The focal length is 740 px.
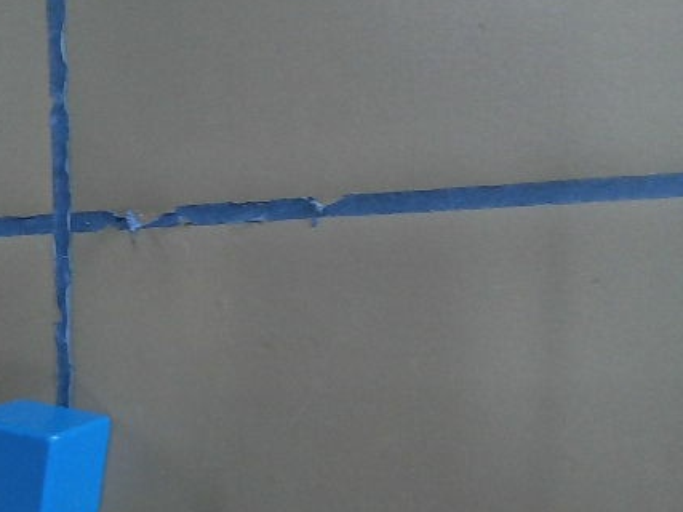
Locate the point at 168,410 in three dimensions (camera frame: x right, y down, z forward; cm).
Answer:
(-8.1, 7.2, 34.2)

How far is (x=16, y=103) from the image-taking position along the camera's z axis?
36.3 cm

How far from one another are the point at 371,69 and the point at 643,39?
11.5 centimetres

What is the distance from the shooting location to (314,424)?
13.02 inches

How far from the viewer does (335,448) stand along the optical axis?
0.329 meters

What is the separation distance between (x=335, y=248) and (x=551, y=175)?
0.098 m

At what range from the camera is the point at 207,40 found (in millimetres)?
349

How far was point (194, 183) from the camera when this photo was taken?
0.346 m

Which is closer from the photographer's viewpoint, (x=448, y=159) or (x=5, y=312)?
(x=448, y=159)

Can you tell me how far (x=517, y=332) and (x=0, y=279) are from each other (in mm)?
248

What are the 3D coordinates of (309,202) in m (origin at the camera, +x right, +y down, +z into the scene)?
(-0.015, -0.024, 0.336)

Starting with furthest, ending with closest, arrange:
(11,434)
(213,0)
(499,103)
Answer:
(213,0), (499,103), (11,434)

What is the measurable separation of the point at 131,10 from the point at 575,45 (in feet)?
0.674

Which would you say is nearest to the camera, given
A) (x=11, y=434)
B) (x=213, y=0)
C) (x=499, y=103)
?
(x=11, y=434)

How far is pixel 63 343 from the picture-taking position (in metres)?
0.352

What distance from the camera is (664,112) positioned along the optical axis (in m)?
0.314

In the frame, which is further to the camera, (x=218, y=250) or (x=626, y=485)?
(x=218, y=250)

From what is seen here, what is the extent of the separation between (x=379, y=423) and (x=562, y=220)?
0.387 ft

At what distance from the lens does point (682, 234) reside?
1.019 ft

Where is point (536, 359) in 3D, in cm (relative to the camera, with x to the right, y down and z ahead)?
(8.3, 4.4, 31.7)

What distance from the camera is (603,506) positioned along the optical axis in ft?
1.016

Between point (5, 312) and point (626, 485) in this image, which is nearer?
point (626, 485)

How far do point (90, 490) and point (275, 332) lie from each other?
11.2 centimetres
